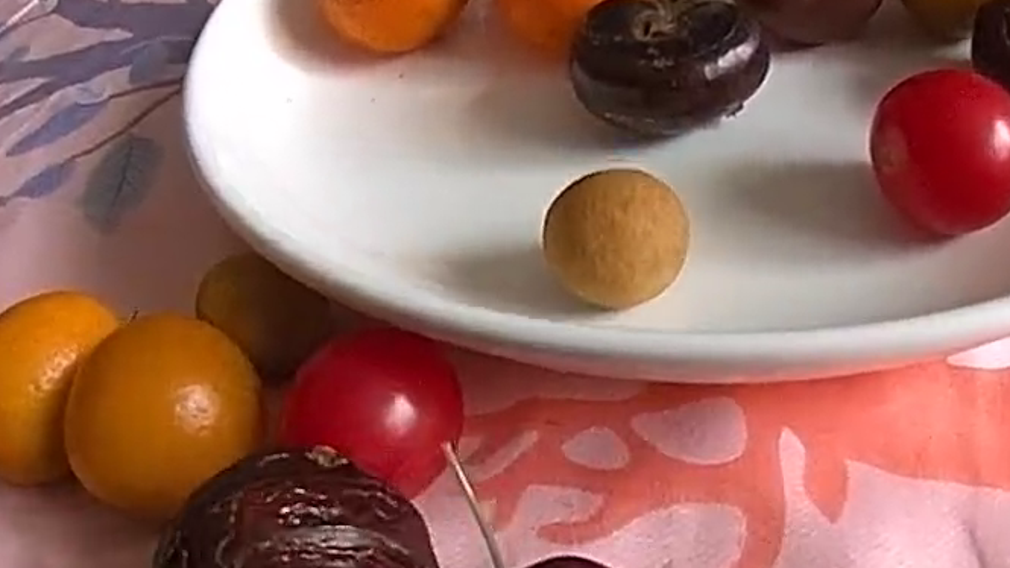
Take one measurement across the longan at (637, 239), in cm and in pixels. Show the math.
Actual span: about 2.6 cm
Edges: (542, 239), (690, 239)
Span in pixels = 690 - 542 = 148 px
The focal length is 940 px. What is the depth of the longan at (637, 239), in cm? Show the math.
Distance = focal length * actual span / span in pixels = 940 * 2.6 / 148 = 16.5 cm
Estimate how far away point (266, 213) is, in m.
0.16
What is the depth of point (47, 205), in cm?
23.4
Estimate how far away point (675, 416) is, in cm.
15.8
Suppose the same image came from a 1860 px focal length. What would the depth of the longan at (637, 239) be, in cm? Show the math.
Distance = focal length * actual span / span in pixels = 1860 * 2.6 / 148 = 32.7 cm
